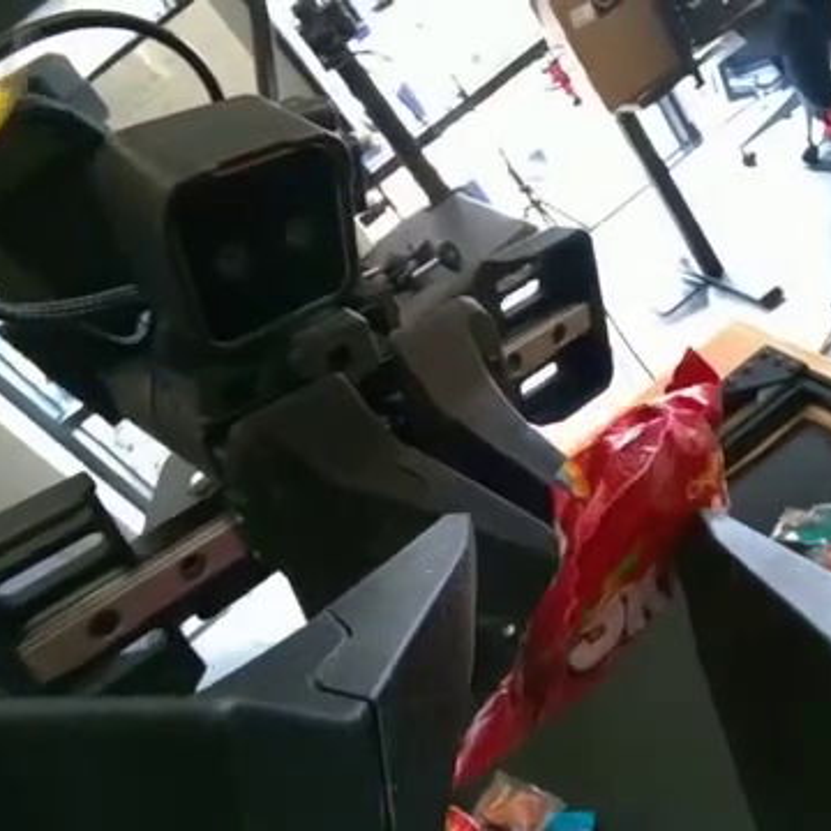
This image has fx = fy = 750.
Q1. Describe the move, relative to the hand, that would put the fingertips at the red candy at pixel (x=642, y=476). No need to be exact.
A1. For the tool tip to get to the red candy at pixel (x=642, y=476), move it 1 cm to the right, 1 cm up and 0 cm forward.

